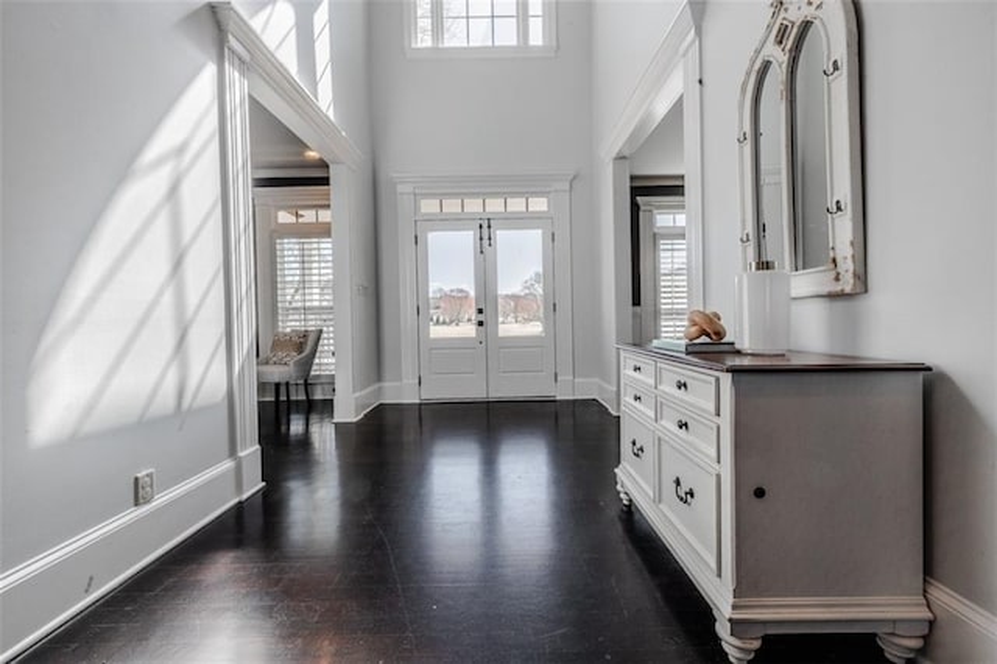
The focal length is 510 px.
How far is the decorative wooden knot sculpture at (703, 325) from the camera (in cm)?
198.1
